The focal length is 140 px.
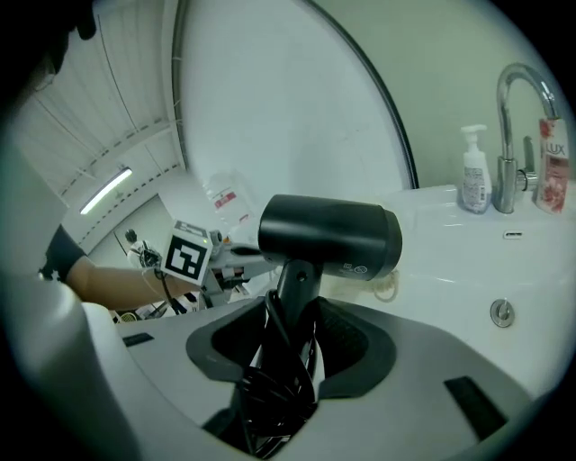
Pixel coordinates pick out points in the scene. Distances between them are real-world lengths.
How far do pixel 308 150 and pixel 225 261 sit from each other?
0.46 meters

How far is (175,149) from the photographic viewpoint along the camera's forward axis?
201.6 centimetres

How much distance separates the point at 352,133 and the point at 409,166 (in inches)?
8.54

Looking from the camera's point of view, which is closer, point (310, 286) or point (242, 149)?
point (310, 286)

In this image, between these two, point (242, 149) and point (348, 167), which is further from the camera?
point (242, 149)

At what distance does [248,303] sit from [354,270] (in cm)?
8.7

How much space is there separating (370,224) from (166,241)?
23.3 cm

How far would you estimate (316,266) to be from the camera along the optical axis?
0.11m

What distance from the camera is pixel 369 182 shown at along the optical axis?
36.7cm

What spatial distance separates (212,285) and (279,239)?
0.17 metres

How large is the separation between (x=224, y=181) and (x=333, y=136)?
1.01 metres

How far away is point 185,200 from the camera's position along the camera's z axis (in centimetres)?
249.0

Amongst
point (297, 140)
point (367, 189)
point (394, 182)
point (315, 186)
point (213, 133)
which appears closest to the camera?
point (394, 182)

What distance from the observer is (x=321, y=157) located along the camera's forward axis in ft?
1.44

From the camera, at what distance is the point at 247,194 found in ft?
3.64

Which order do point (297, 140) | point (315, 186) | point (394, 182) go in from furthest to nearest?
point (315, 186) → point (297, 140) → point (394, 182)

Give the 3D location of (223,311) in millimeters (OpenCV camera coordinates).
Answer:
(-42, 53, 75)

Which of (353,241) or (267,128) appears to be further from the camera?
(267,128)

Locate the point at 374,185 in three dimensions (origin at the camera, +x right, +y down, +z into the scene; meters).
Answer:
(0.258, -0.136, 0.358)

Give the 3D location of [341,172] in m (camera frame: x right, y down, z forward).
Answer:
(0.176, -0.194, 0.420)

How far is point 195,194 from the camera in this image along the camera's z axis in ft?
7.94

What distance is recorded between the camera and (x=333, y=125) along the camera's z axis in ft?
1.11

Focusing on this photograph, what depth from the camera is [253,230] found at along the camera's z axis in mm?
1178
